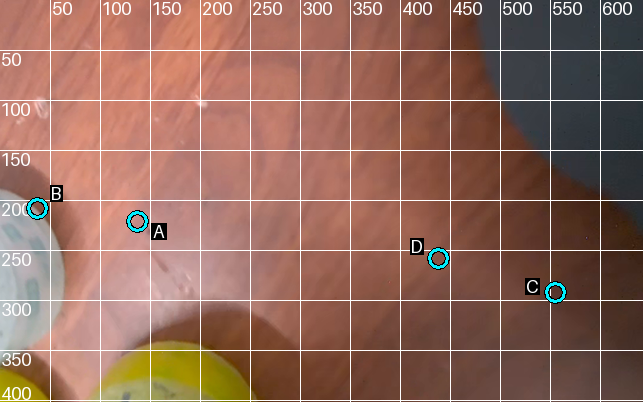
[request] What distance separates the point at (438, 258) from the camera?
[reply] 9.9 cm
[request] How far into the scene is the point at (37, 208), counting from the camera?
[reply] 9.9 cm
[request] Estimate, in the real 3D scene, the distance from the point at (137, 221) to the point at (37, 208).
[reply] 3.0 cm
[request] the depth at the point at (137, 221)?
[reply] 9.9 cm
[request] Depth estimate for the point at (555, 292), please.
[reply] 10.0 cm
